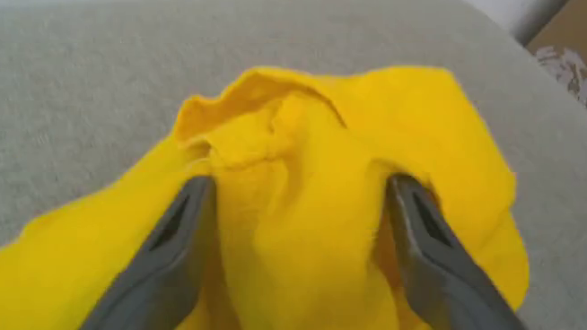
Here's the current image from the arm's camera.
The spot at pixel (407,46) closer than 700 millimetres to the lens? yes
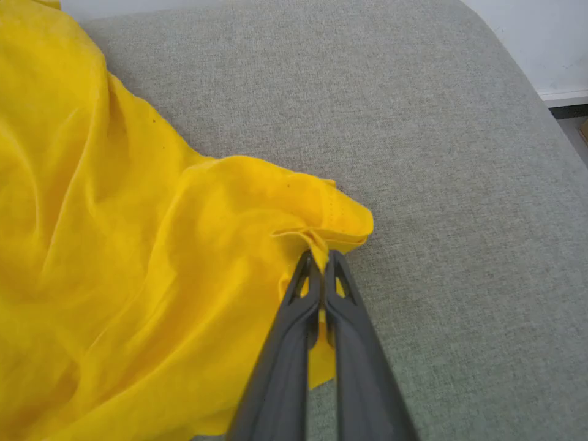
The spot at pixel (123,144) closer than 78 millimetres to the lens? no
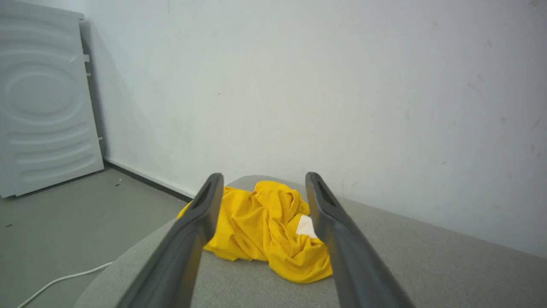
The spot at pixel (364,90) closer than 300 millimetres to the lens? no
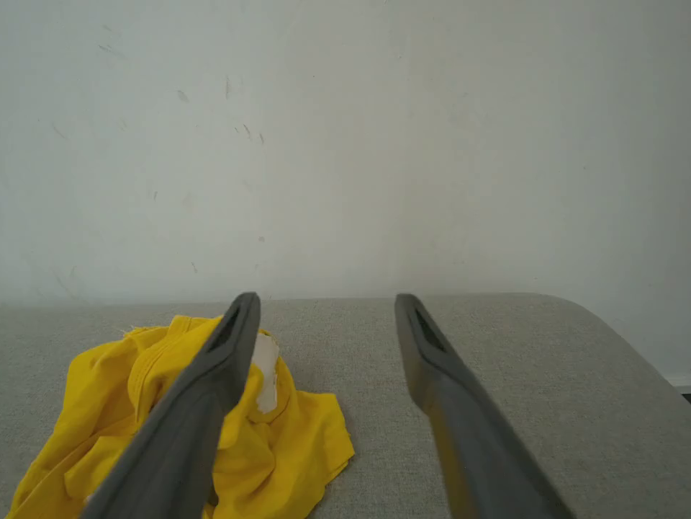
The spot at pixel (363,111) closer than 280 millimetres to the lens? no
